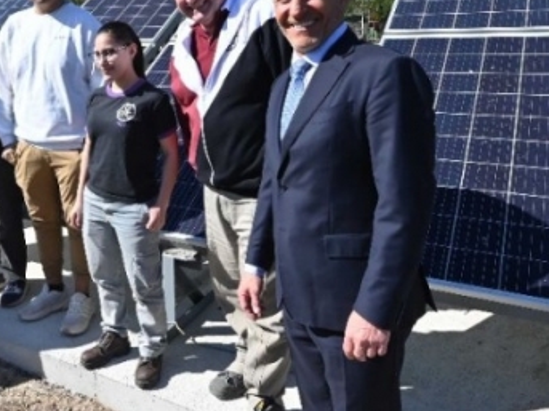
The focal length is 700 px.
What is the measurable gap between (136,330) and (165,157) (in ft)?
4.52

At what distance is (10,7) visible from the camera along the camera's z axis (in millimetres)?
7106

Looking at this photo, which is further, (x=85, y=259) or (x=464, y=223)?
(x=85, y=259)

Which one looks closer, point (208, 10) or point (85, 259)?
point (208, 10)

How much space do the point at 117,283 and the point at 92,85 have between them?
117cm

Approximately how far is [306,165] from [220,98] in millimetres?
1025

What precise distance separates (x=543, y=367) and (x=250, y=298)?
86.8 inches

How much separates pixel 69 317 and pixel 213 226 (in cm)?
147

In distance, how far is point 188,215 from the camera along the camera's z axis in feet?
13.1

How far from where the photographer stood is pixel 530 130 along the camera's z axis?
12.8 ft

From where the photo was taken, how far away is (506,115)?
4025mm

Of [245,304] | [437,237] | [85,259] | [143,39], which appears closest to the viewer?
[245,304]

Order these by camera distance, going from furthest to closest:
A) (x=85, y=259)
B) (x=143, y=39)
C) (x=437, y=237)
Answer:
(x=143, y=39), (x=85, y=259), (x=437, y=237)

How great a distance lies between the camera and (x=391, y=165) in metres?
2.07

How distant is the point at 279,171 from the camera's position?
2350 millimetres

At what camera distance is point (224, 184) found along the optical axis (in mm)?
3231

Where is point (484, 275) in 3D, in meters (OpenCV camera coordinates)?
(0.89, 0.31, 3.33)

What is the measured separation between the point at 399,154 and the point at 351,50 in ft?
1.32

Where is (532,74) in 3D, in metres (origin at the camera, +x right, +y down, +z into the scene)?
(1.37, -0.72, 4.26)

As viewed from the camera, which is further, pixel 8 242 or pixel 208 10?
pixel 8 242

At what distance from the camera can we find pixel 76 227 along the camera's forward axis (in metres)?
4.04

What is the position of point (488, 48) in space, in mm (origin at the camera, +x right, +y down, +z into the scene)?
(1230, -930, 4546)

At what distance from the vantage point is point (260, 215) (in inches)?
105
